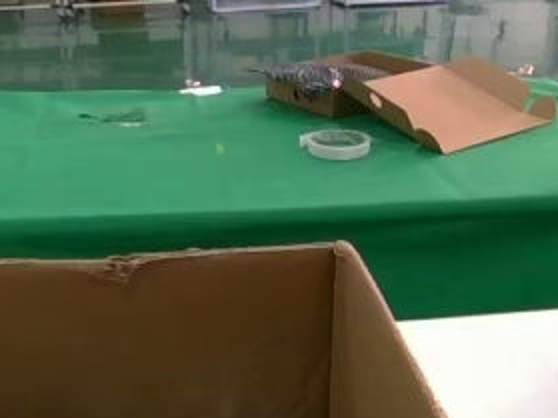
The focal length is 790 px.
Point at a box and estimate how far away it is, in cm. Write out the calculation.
Location: (461, 105)
Opposite edges: (270, 97), (556, 109)
Apparent size = sqrt((556 - 270)^2 + (109 - 97)^2) = 286 px
Physical size: about 43.7 cm
Depth = focal length * physical size / apparent size = 790 * 43.7 / 286 = 120.7 cm
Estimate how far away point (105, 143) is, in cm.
113.4
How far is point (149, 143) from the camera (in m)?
1.129
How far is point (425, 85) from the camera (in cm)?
120.4
